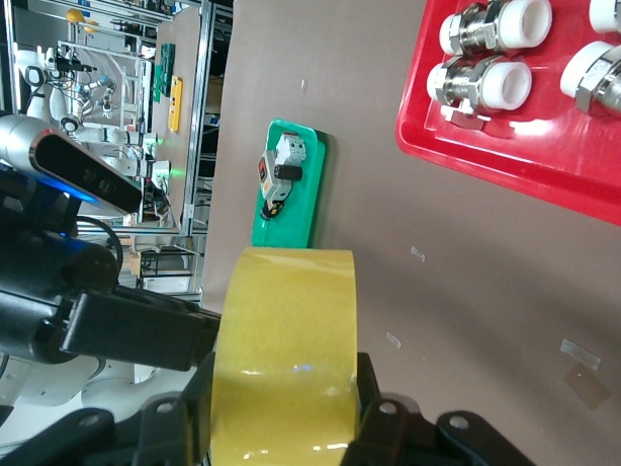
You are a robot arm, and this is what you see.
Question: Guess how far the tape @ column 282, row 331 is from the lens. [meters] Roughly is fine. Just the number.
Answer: 0.16

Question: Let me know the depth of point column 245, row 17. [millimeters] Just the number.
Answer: 1218

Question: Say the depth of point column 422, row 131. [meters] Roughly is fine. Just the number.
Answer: 0.48

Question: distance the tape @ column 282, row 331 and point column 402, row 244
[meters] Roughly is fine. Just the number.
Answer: 0.40

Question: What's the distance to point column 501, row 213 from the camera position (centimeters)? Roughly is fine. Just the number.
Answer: 39

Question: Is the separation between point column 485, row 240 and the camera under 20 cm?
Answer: No.

